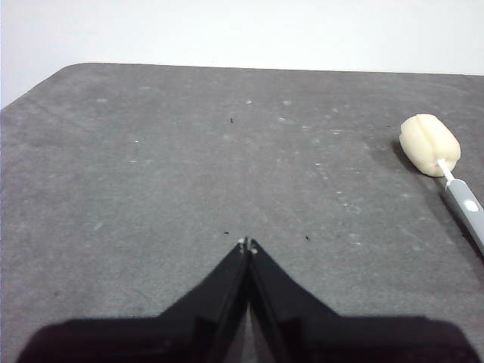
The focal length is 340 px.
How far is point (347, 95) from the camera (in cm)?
61.1
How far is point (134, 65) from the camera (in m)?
0.710
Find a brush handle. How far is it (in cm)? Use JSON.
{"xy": [459, 194], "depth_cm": 34.0}
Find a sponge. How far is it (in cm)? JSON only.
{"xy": [427, 141], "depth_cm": 39.3}
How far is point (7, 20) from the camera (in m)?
0.669
